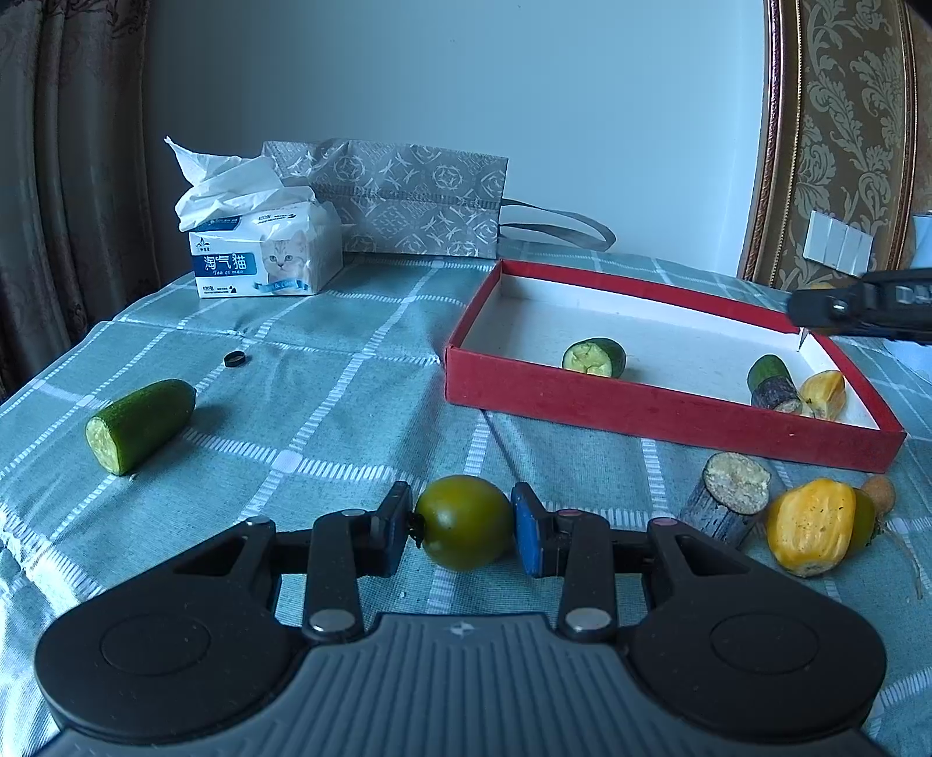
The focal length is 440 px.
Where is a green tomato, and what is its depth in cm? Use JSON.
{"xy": [465, 522], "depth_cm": 12.6}
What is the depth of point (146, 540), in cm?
14.5
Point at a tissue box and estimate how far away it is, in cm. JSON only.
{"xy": [265, 255], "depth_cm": 34.6}
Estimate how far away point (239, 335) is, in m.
0.305
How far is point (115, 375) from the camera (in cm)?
24.8
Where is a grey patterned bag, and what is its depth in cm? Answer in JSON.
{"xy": [408, 203], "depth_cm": 45.3}
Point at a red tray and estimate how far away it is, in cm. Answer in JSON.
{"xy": [659, 416], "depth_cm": 21.1}
